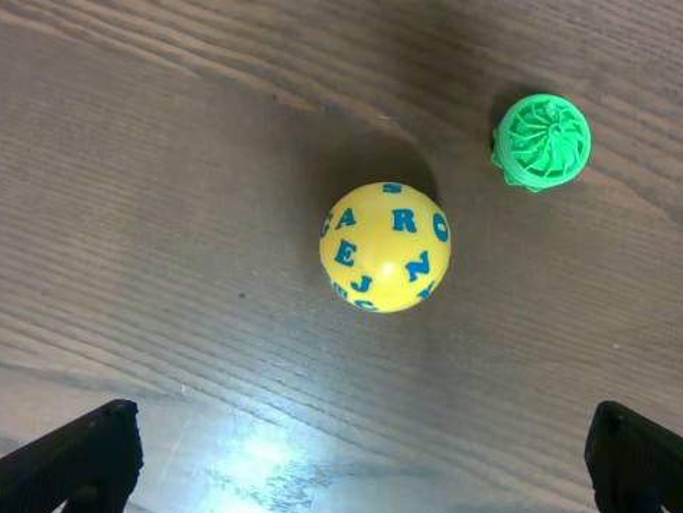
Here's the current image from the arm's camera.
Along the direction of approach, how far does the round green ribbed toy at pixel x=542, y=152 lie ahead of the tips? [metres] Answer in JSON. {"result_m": 0.184}
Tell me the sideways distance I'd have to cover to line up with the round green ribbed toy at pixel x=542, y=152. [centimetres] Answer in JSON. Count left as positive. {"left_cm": -10.1}
